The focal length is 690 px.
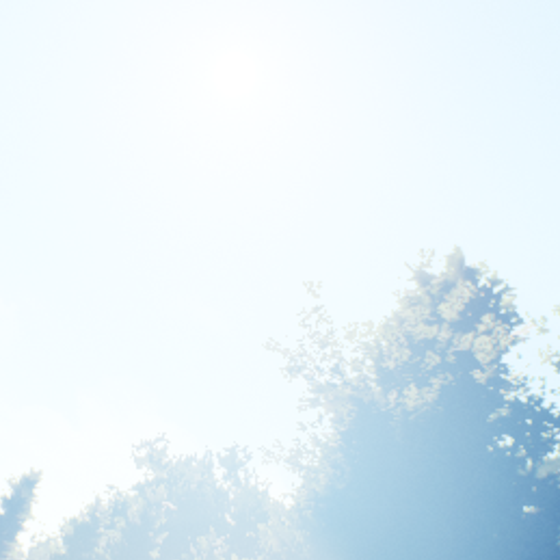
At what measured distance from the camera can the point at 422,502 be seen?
23537mm

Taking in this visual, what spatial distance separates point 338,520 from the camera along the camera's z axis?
2404 cm

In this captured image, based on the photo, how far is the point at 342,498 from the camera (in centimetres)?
2544

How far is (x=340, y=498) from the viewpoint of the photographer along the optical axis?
82.6 feet

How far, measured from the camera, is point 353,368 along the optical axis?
963 inches

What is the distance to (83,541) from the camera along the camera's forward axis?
139 ft

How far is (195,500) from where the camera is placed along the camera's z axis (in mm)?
58506

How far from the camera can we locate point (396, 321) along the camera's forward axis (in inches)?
1168

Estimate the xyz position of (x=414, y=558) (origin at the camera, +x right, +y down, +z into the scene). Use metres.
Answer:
(4.41, 9.54, 22.74)

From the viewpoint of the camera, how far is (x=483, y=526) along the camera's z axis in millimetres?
22836
